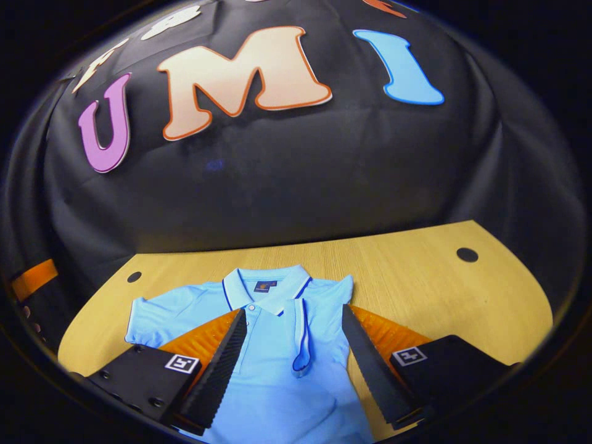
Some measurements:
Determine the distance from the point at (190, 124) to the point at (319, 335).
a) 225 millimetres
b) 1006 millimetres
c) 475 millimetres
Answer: c
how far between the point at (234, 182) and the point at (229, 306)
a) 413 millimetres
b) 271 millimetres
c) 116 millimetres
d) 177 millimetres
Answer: b
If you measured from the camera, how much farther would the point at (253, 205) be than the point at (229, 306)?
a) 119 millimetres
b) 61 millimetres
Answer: a
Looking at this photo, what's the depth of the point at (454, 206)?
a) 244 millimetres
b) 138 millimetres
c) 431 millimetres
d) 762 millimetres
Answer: c
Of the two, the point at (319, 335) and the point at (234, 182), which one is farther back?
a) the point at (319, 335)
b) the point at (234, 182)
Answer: b
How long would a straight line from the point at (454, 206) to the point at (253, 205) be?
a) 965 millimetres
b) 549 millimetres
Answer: b
